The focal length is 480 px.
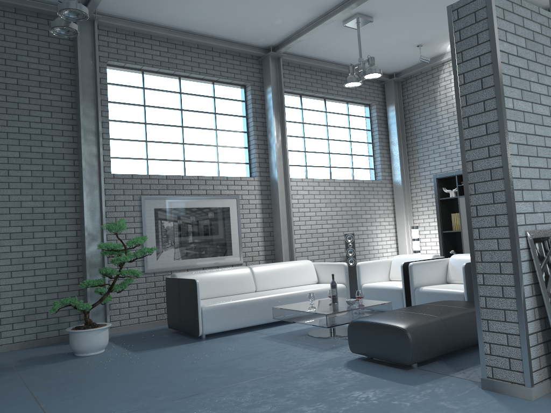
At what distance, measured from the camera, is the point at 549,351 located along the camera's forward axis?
9.60 ft

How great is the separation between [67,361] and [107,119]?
3.04m

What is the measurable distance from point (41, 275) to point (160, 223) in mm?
1560

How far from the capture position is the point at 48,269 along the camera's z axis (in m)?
5.56

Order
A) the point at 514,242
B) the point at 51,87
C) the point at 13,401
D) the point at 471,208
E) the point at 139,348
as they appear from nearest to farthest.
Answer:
the point at 514,242
the point at 471,208
the point at 13,401
the point at 139,348
the point at 51,87

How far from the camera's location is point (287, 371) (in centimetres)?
372

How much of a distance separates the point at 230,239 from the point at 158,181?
52.7 inches

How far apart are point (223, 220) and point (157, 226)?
1003 millimetres

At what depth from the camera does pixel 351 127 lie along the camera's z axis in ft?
29.2

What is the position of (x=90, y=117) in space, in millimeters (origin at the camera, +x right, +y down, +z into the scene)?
(-2248, -1080, 5786)

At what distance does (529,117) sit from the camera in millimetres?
3066

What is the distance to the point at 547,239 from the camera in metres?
3.02

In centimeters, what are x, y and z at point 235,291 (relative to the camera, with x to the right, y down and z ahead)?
(-50, 107, 601)

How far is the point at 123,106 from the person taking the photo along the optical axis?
6459 mm

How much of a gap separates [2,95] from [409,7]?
5186mm

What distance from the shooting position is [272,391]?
3249 mm

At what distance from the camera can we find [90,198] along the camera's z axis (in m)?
5.69

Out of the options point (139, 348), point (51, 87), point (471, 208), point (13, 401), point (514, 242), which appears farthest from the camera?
point (51, 87)

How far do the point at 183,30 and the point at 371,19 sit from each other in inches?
102

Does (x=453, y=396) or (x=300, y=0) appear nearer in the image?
(x=453, y=396)

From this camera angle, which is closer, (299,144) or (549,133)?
(549,133)

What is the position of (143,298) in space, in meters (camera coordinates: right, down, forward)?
(-1.70, 1.19, 6.17)
